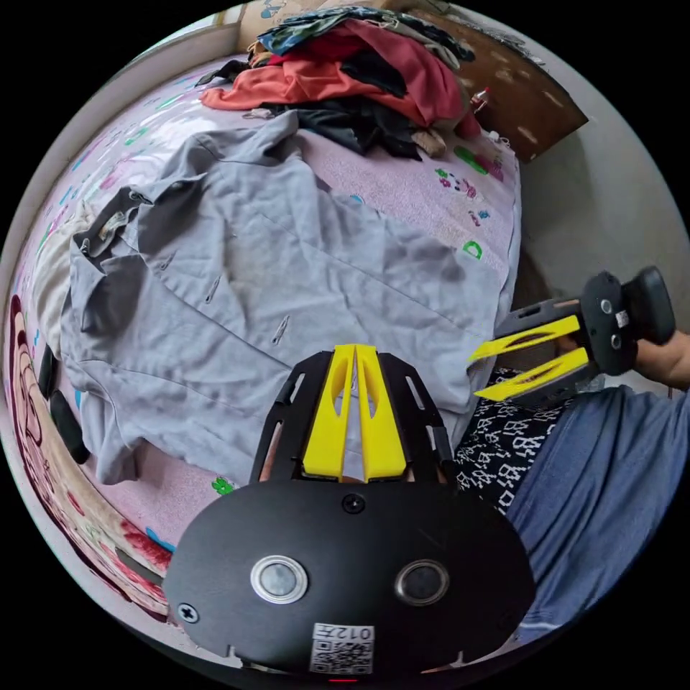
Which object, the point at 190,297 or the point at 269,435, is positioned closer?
the point at 269,435

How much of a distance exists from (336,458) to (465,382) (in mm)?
219

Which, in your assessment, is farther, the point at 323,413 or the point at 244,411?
the point at 244,411

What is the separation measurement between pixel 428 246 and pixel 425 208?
92 millimetres

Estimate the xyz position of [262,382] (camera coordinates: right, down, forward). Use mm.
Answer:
(-84, 30, 189)

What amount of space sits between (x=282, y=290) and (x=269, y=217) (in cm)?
10.1

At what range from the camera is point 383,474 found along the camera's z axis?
0.198 ft

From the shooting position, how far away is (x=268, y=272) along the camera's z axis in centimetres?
19.7

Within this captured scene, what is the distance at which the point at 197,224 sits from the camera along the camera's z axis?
0.177 meters

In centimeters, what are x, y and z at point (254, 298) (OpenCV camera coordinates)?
(-9.5, -5.4, 19.2)

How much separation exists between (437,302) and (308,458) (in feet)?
0.758

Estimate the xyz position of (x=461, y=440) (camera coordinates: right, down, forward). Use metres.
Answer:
(0.169, 0.132, 0.252)

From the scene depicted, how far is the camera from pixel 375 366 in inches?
4.10

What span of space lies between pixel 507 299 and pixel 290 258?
1.143ft

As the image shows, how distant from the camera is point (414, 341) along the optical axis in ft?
0.697

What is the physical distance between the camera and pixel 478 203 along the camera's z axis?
302mm

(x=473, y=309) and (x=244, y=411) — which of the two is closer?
(x=244, y=411)

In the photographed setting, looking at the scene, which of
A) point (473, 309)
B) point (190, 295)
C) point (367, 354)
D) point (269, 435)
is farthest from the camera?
point (473, 309)

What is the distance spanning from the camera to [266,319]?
0.193m

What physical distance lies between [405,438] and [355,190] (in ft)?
1.049

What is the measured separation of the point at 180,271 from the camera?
171mm

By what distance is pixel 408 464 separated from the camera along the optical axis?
0.063 metres

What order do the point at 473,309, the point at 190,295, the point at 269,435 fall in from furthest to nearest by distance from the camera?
the point at 473,309
the point at 190,295
the point at 269,435
